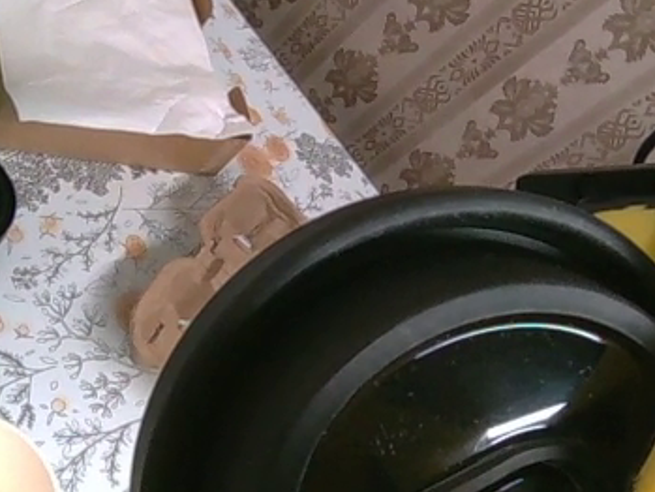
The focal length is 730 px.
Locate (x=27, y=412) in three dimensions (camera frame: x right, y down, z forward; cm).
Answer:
(-18.9, 10.5, 44.7)

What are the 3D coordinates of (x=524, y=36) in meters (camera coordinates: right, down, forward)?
(0.191, -0.203, 0.730)

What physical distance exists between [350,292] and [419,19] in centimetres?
73.1

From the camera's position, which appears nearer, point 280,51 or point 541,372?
point 541,372

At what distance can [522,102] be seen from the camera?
0.757m

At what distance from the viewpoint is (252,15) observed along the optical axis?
873 mm

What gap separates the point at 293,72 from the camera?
0.878 metres

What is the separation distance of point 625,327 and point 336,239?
0.040 meters

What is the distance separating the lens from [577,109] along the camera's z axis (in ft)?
2.408

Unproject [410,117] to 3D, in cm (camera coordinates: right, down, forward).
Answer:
(9.1, -14.2, 82.6)

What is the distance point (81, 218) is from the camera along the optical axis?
540 millimetres

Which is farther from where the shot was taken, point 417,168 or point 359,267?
point 417,168

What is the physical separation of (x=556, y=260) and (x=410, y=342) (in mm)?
31

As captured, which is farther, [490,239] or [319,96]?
[319,96]

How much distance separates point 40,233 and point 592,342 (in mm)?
479

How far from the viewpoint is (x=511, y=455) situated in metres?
0.095

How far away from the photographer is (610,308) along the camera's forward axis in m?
0.095

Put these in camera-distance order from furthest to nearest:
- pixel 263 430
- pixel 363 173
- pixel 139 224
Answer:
pixel 363 173 > pixel 139 224 > pixel 263 430

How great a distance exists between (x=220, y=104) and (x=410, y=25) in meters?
0.267

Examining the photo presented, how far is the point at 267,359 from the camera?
0.290ft

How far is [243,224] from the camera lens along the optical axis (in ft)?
2.030

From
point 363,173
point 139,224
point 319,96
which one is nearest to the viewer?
point 139,224
